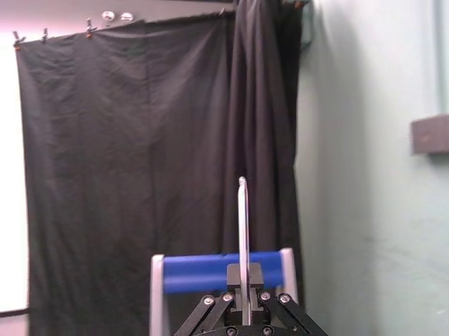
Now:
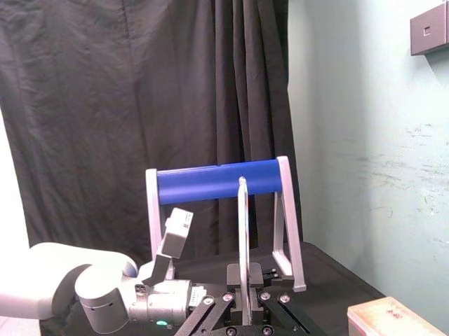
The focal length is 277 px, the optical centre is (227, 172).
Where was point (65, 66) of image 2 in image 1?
[88, 125]
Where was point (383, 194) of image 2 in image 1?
[389, 280]
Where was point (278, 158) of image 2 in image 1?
[280, 251]
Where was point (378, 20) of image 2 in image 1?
[381, 113]
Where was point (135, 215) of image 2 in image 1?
[136, 273]
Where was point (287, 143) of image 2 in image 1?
[292, 218]
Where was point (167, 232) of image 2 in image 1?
out of view
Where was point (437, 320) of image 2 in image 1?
out of view
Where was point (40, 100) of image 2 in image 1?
[60, 154]
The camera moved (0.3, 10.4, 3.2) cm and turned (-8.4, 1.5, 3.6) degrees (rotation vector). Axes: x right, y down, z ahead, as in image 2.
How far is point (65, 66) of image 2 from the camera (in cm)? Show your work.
In image 1: (88, 125)
Lens distortion: small
Corrected for the turn = (88, 125) rotated by (8.4, -1.5, -3.6) degrees = (70, 91)
Parallax in y = 91 - 66 = 25 px
Pixels from centre = 91 - 172 = -81 px
Depth = (focal length * move down - pixels from centre * move ahead) / parallax = (277 * 10.4 - (-81) * 3.2) / 25 = (2880.8 - (-259.2)) / 25 = 3140 / 25 = 125.6 cm
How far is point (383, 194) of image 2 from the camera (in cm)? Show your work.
In image 1: (389, 280)
Lens distortion: small
Corrected for the turn = (389, 280) rotated by (8.4, -1.5, -3.6) degrees = (378, 225)
Parallax in y = 225 - 194 = 31 px
Pixels from centre = 225 - 172 = 53 px
Depth = (focal length * move down - pixels from centre * move ahead) / parallax = (277 * 10.4 - 53 * 3.2) / 31 = (2880.8 - 169.6) / 31 = 2711.2 / 31 = 87.5 cm
